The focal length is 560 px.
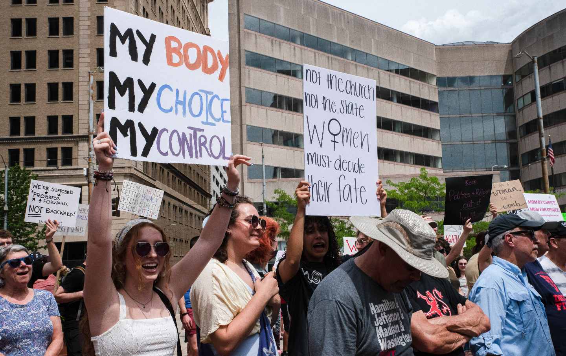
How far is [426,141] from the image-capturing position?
6075cm

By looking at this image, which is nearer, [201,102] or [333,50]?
[201,102]

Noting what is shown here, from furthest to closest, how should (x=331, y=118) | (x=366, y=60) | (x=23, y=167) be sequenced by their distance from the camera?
(x=366, y=60) → (x=23, y=167) → (x=331, y=118)

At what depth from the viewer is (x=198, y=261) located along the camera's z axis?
3434mm

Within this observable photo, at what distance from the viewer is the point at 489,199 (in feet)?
27.3

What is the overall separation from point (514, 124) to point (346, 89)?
2544 inches

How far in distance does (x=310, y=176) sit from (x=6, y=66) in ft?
182

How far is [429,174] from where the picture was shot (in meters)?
57.2

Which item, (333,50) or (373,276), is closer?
(373,276)

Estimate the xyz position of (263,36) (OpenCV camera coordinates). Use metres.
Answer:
(-1.74, -12.70, 50.28)

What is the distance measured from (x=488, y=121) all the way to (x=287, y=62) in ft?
89.6

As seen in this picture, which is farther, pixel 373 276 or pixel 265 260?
pixel 265 260

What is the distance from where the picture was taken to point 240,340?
11.1ft

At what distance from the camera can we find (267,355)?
3.61m

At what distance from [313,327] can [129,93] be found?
2.34 meters

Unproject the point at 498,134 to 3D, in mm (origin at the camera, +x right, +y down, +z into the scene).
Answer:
(24841, -4973, 64625)

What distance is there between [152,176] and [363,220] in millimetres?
56784

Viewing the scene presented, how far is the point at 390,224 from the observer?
3.02m

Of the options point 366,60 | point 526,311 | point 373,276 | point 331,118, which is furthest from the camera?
point 366,60

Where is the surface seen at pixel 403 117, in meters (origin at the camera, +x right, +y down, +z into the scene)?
(12.62, -6.36, 58.69)

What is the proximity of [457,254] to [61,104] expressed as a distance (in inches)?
2001

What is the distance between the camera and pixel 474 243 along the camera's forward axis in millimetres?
38375

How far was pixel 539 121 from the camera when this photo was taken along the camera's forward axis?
23219mm
